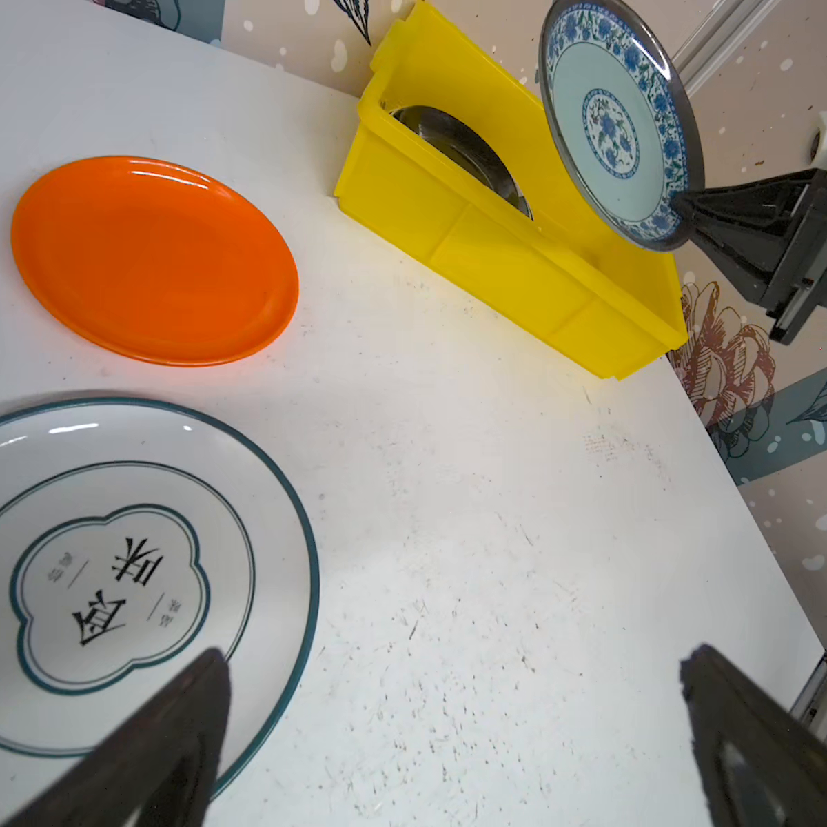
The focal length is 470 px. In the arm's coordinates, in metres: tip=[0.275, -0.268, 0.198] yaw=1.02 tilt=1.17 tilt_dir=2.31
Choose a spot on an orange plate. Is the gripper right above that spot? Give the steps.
Orange plate: pixel (148, 253)
Spot straight below the gripper: (242, 718)
Error right in the image ~ -0.119 m
Error up in the image ~ 0.230 m
Image right, in the arm's axes = (cos(yaw), sin(yaw)) = (cos(1.02), sin(1.02)) = (0.523, 0.852)
Image up, in the arm's axes = (-sin(yaw), cos(yaw)) = (-0.852, 0.523)
Move = error right * image right + error up * image up = -0.119 * (0.523, 0.852) + 0.230 * (-0.852, 0.523) = (-0.258, 0.019) m
Goal = tip + move = (0.275, -0.268) + (-0.258, 0.019) = (0.017, -0.249) m
Distance to move = sqrt((-0.258)**2 + 0.019**2) = 0.259 m
Lined up (within 0.02 m)? 0.259 >= 0.02, so no
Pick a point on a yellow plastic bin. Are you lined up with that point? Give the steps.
Yellow plastic bin: pixel (579, 288)
Spot straight below the gripper: (242, 718)
Error right in the image ~ 0.200 m
Error up in the image ~ 0.319 m
Image right, in the arm's axes = (cos(yaw), sin(yaw)) = (cos(1.02), sin(1.02)) = (0.523, 0.852)
Image up, in the arm's axes = (-sin(yaw), cos(yaw)) = (-0.852, 0.523)
Move = error right * image right + error up * image up = 0.200 * (0.523, 0.852) + 0.319 * (-0.852, 0.523) = (-0.167, 0.337) m
Goal = tip + move = (0.275, -0.268) + (-0.167, 0.337) = (0.108, 0.069) m
Distance to move = sqrt((-0.167)**2 + 0.337**2) = 0.376 m
Lined up (within 0.02 m)? 0.376 >= 0.02, so no
